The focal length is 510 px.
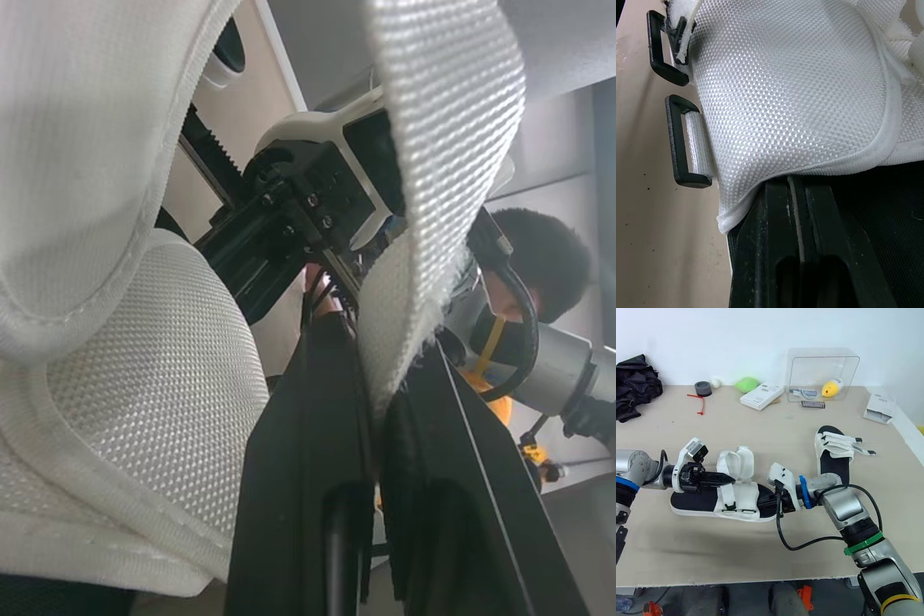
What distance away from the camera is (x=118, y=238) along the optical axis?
8.8 cm

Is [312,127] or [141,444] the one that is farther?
[312,127]

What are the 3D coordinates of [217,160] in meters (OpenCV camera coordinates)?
(-0.035, -0.058, 0.196)

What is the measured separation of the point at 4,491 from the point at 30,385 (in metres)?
0.016

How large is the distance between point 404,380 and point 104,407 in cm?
5.3

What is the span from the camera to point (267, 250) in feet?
0.607

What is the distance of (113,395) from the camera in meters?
0.091

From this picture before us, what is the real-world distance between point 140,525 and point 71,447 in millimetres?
19

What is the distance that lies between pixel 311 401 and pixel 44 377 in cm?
4.4

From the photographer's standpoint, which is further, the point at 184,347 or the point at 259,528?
the point at 184,347

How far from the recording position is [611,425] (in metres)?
0.321

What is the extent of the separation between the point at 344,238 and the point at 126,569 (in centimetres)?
13.2

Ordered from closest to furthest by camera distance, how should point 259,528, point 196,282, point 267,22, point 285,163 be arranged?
point 259,528, point 196,282, point 285,163, point 267,22

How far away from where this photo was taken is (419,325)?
6.5cm

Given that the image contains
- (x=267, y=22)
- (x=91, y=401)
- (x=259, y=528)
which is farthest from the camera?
(x=267, y=22)

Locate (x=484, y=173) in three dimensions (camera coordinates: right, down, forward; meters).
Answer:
(0.023, -0.017, 0.065)

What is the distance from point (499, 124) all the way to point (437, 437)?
0.133 feet

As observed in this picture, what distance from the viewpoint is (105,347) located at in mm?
94

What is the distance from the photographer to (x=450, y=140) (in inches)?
2.37

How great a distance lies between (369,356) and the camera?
0.069 m

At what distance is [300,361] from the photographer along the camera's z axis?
73mm

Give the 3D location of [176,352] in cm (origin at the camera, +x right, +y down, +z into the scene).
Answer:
(-2.9, 1.0, 11.2)

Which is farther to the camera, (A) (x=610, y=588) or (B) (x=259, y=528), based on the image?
(A) (x=610, y=588)
